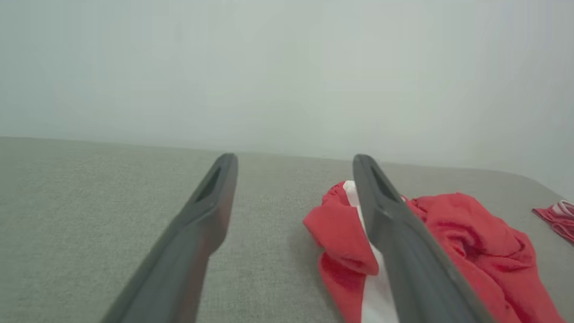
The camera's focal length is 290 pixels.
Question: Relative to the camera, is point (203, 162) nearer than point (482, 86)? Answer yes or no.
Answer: yes

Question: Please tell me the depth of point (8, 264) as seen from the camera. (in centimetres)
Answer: Looks like 20.4 centimetres.

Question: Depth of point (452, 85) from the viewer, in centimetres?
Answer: I'd estimate 64.9 centimetres.

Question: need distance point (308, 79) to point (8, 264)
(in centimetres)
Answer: Roughly 50.5 centimetres.

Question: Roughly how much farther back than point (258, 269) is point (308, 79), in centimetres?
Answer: Something like 32.5 centimetres.

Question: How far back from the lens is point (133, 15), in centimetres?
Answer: Estimated at 45.7 centimetres.

